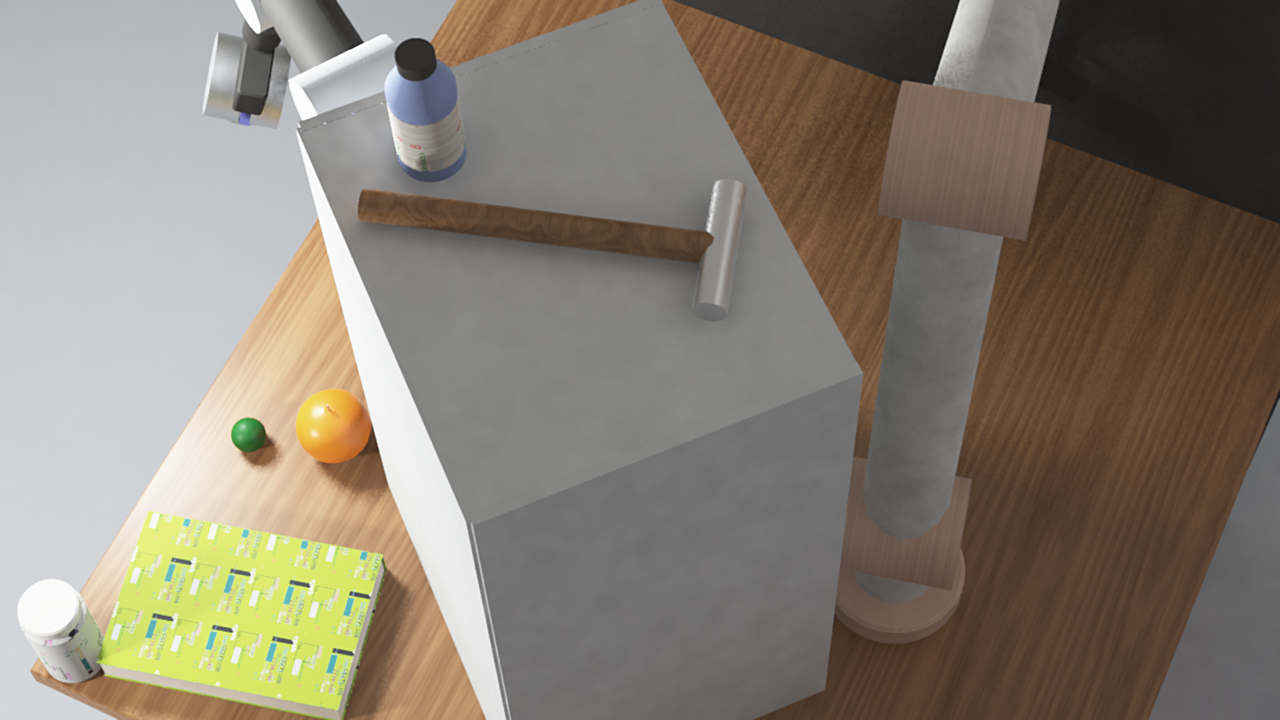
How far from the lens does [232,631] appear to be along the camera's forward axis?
2.333 m

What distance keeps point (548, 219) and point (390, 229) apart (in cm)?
12.6

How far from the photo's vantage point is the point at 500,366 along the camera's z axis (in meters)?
1.779

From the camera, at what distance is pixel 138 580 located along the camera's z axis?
92.98 inches

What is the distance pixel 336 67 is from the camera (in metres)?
1.991

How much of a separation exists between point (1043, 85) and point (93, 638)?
1134mm

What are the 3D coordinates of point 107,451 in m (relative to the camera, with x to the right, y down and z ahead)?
(-0.721, 0.124, 3.254)

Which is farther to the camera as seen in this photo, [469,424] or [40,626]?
[40,626]

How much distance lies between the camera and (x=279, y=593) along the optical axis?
7.714 ft

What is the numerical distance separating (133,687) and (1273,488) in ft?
5.200

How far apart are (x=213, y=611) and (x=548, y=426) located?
0.713 m

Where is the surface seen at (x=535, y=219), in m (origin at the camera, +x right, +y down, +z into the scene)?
(-0.079, -0.106, 1.811)

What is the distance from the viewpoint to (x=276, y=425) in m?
2.481

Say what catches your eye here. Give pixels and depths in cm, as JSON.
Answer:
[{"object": "bottle", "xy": [425, 113], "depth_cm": 178.0}, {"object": "ball", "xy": [248, 434], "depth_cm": 243.8}]

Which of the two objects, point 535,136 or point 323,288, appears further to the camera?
point 323,288

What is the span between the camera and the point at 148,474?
323.5 centimetres

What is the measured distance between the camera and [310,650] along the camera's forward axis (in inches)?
91.40

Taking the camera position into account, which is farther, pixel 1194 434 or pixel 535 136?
pixel 1194 434
